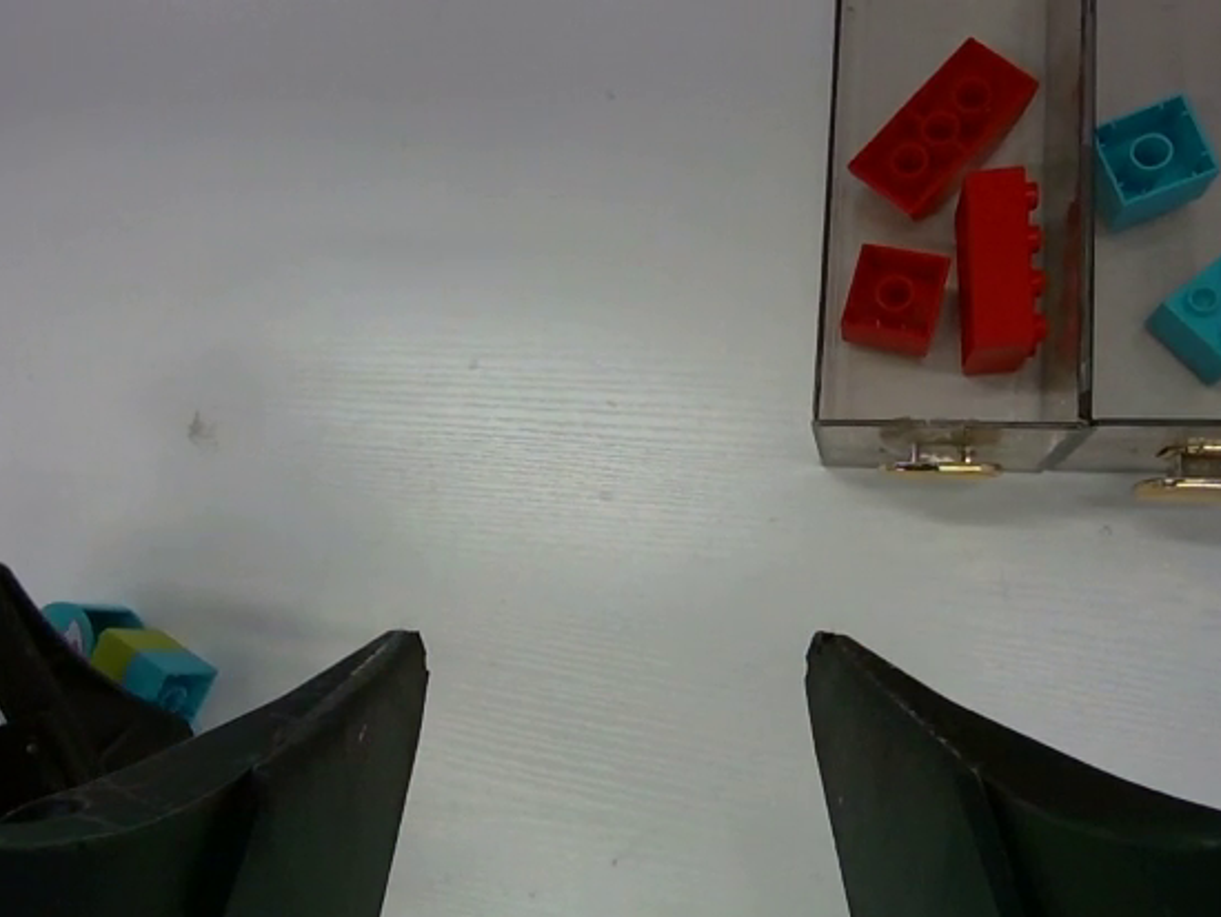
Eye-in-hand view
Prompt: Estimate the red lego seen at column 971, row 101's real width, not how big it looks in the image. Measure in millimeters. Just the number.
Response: 35

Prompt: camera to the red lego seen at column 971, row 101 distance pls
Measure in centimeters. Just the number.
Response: 32

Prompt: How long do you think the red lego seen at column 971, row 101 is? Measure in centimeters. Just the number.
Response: 7

